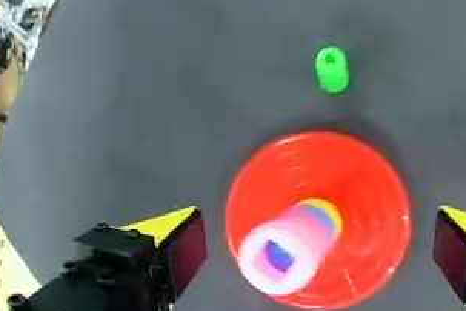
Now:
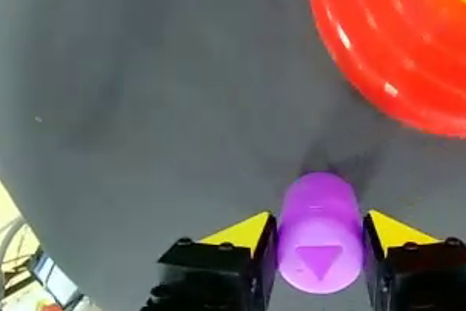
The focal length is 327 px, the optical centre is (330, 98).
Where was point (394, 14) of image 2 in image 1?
hidden
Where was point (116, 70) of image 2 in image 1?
hidden
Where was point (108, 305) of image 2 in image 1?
out of view
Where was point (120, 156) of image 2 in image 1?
out of view
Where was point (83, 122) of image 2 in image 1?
out of view
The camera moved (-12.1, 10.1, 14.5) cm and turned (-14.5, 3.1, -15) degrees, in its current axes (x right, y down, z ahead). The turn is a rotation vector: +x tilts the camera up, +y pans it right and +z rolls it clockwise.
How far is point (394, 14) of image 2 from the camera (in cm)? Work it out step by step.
In image 1: hidden, so can't triangulate
Depth ≈ 13.8 cm
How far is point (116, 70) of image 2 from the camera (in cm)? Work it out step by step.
In image 1: hidden, so can't triangulate
Depth ≈ 16.1 cm
